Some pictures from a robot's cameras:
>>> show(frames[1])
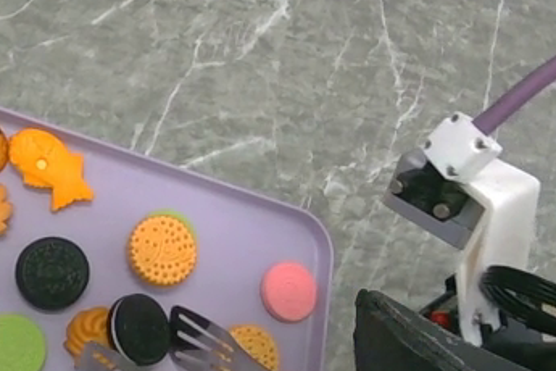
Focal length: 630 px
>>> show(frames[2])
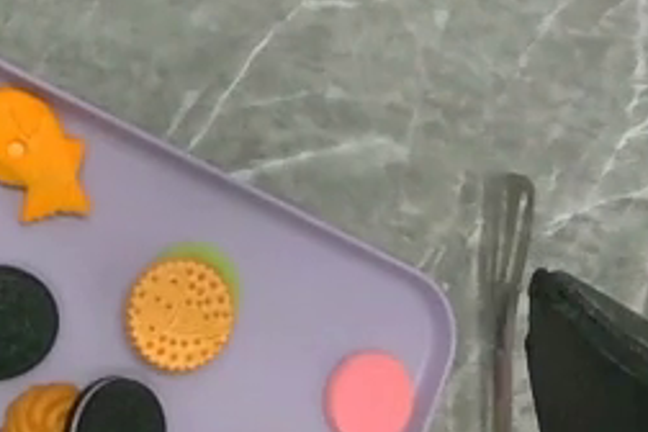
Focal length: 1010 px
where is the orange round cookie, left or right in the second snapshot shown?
left
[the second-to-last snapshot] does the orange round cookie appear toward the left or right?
left
